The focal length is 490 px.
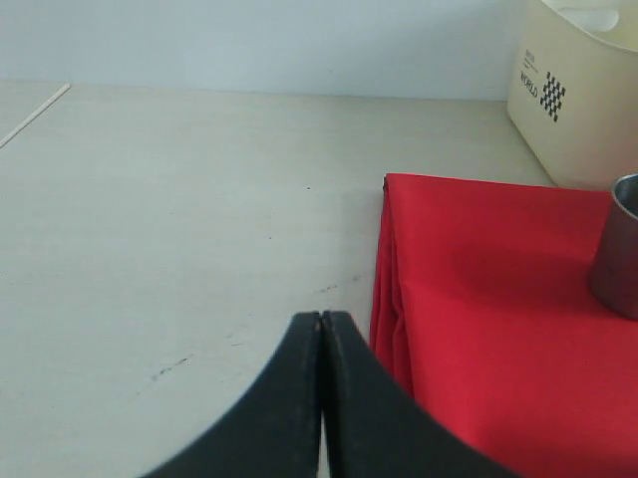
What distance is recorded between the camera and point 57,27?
2.017 ft

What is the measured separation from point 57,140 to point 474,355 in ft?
1.52

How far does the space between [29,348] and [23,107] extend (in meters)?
0.39

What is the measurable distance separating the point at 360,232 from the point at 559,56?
0.832 feet

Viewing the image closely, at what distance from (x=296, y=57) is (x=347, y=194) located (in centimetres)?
24.7

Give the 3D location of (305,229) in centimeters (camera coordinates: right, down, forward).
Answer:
(-1.0, 1.1, 42.1)

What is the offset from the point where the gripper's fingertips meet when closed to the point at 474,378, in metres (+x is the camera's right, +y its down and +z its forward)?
(0.090, 0.063, 0.170)

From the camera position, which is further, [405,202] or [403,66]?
[403,66]

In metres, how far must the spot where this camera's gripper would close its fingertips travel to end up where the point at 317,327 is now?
0.02

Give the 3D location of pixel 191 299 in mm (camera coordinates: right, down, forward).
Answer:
(-90, 59, 354)

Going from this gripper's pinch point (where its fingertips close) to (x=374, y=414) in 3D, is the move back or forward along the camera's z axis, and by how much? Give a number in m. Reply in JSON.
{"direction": "back", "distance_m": 0.045}

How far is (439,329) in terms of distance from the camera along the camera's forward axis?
0.32 metres

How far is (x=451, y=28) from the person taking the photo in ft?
1.96

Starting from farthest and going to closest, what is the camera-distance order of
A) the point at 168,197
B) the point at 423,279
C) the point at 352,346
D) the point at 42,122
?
the point at 42,122, the point at 168,197, the point at 423,279, the point at 352,346

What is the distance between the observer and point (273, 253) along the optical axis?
39.5cm

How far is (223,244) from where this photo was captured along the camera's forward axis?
0.40 m

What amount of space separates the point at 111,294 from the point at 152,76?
1.254 feet

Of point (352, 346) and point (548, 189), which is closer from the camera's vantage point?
point (352, 346)

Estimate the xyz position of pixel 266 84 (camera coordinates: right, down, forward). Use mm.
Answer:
(-66, -175, 645)

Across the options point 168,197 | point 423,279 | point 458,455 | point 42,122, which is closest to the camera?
point 458,455

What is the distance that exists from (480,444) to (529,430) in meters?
0.05

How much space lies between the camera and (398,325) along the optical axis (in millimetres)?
323

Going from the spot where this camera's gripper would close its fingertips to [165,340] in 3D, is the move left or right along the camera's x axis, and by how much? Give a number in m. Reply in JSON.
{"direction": "left", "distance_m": 0.101}

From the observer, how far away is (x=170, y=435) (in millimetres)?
274

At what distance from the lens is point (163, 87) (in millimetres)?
653

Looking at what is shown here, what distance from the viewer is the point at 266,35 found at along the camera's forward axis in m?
0.61

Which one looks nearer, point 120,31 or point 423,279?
point 423,279
